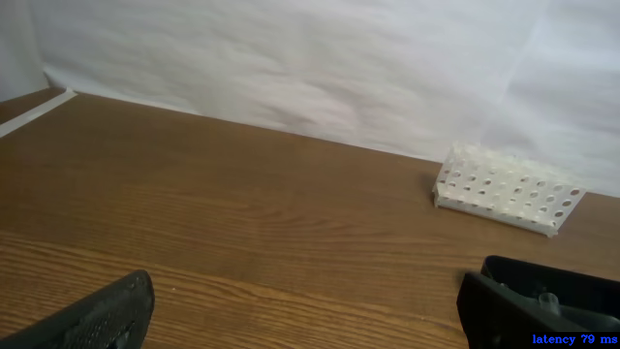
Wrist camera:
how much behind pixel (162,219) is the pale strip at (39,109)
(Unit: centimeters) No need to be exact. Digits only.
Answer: 19
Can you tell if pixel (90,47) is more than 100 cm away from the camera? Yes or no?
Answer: no
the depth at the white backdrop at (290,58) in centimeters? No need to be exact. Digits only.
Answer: 57
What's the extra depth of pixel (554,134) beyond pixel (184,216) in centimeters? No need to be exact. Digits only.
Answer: 21
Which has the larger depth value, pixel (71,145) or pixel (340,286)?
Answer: pixel (71,145)
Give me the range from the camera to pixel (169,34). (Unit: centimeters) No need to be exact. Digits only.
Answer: 57
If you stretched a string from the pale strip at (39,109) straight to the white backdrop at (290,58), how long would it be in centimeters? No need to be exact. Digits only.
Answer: 45
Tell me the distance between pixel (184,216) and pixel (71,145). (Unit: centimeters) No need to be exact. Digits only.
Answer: 25
